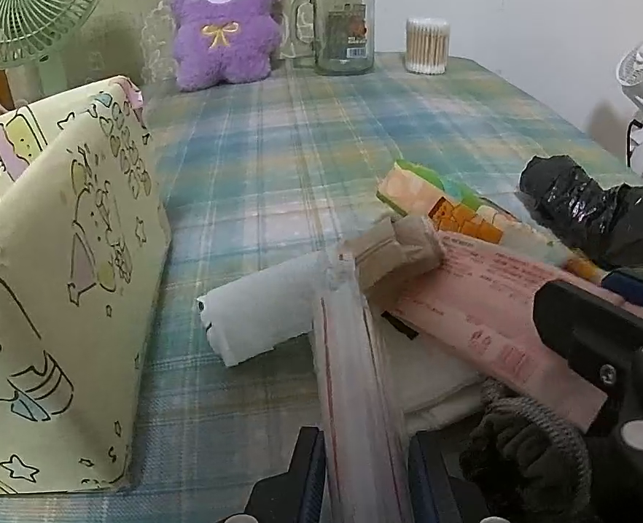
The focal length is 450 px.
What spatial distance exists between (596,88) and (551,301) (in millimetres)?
798

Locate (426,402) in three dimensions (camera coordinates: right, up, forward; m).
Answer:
(0.031, -0.042, 0.126)

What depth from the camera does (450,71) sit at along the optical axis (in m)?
0.55

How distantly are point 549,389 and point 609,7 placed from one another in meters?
0.81

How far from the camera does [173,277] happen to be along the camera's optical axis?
0.726 ft

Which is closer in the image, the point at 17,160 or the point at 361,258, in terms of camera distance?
the point at 361,258

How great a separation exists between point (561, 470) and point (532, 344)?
39 mm

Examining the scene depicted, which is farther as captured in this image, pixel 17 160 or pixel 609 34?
pixel 609 34

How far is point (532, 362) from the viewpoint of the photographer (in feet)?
0.39

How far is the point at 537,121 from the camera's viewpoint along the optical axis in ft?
1.29

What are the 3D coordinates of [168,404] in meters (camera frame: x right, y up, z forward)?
(-0.060, -0.053, 0.159)

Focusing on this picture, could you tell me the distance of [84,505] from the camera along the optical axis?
0.408ft

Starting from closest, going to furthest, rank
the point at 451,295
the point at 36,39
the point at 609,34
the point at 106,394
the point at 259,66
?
the point at 106,394 → the point at 451,295 → the point at 36,39 → the point at 259,66 → the point at 609,34

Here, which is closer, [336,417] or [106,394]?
[336,417]

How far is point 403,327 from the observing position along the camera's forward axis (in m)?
0.15

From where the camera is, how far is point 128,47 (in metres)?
0.57

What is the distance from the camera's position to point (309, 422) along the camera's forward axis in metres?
0.15

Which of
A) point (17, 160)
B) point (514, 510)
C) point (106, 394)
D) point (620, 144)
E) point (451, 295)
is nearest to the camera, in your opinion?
point (514, 510)

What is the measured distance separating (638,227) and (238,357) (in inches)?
7.94

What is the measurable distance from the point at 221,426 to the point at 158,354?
49mm

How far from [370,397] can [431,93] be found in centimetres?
42.7

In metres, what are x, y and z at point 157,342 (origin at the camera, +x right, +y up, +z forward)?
(-0.073, -0.034, 0.186)

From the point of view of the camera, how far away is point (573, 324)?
9.9 cm
